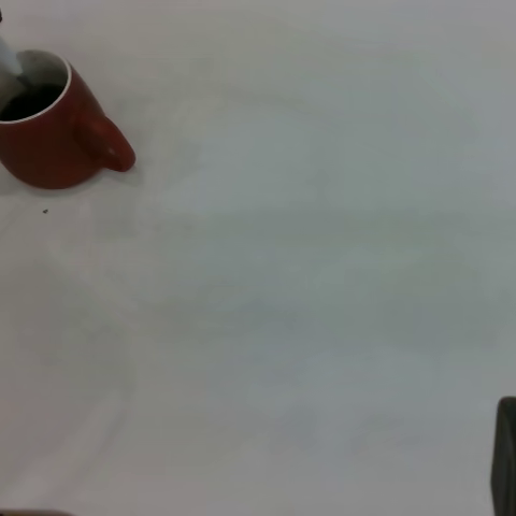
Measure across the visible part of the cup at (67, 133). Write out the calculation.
True size ≈ 11.0 cm
Endpoints: (67, 61), (67, 187)
Size in pixels = 187 − 61 = 126 px
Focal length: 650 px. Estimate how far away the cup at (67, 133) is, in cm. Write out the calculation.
Depth = focal length × true size / size in pixels = 650 × 11.0 / 126 = 56.7 cm
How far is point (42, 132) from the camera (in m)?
0.518
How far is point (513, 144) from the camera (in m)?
0.600
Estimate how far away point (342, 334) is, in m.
0.510
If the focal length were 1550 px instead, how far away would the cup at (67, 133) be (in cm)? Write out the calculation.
Depth = focal length × true size / size in pixels = 1550 × 11.0 / 126 = 135.3 cm
